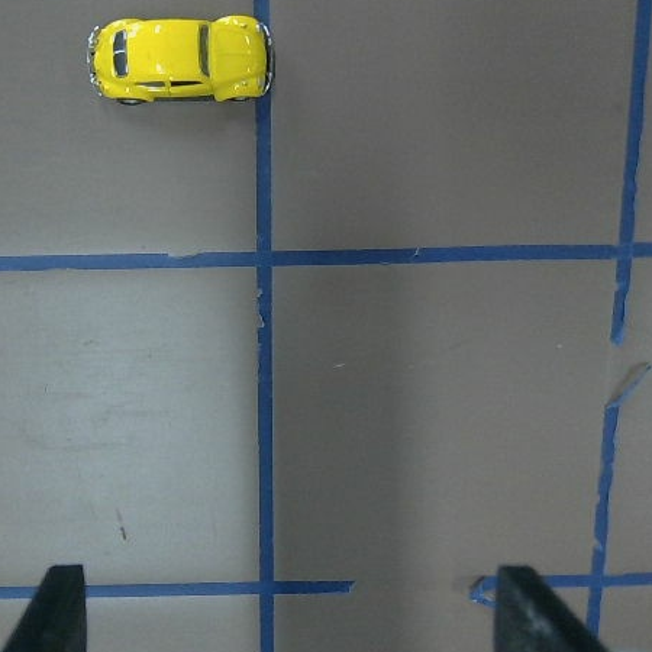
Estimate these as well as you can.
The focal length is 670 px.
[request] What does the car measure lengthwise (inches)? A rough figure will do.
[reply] ~4 in
